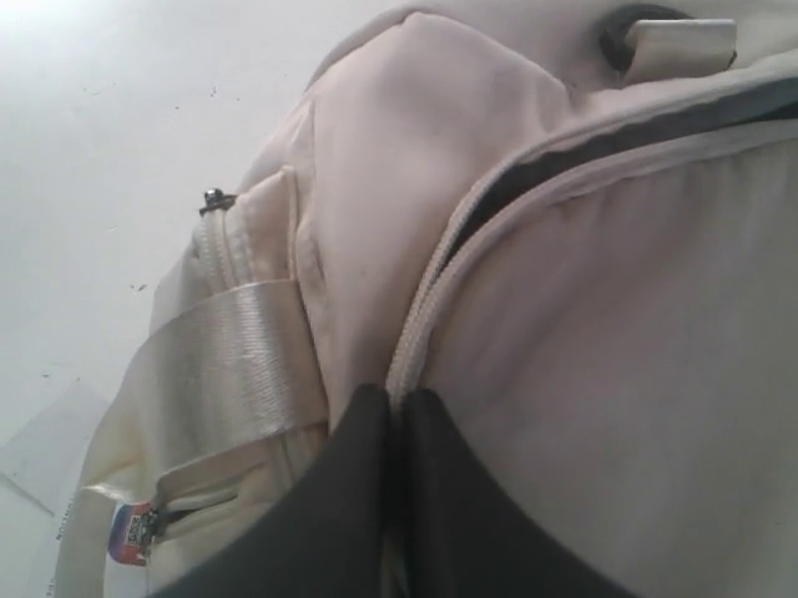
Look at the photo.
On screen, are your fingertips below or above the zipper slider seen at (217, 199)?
below
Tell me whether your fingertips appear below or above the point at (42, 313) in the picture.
below
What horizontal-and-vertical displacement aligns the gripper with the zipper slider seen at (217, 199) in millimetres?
left by 47 millimeters, up by 33 millimeters
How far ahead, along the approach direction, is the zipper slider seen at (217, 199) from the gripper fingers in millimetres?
59 millimeters
